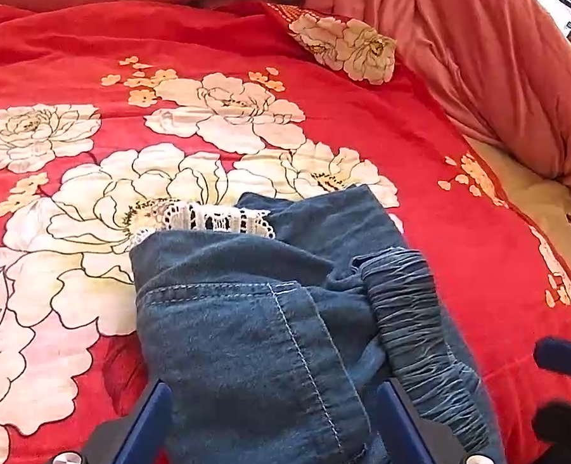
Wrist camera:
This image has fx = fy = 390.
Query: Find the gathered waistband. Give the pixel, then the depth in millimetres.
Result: <423, 331>, 162 mm
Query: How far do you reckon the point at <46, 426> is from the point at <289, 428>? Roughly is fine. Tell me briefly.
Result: Approximately 107 mm.
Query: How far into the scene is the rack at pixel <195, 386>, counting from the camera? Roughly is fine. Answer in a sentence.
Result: I can't tell, because I don't see any rack.
